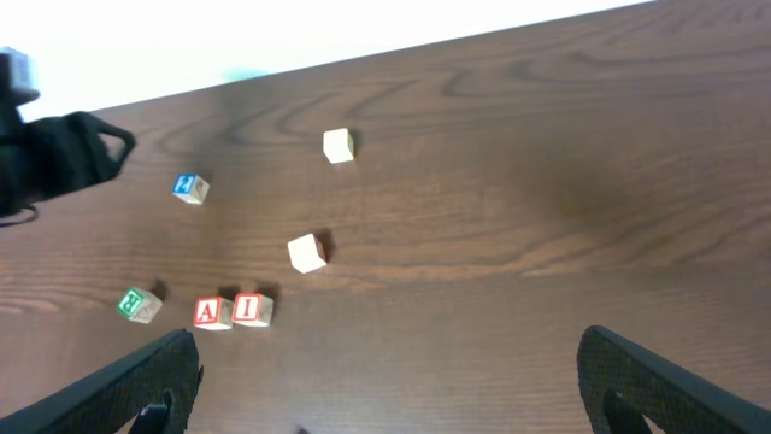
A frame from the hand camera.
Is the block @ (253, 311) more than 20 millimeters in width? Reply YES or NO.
YES
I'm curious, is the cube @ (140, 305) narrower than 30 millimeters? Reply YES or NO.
NO
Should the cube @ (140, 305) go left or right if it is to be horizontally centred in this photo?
right
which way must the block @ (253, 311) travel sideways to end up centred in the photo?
right
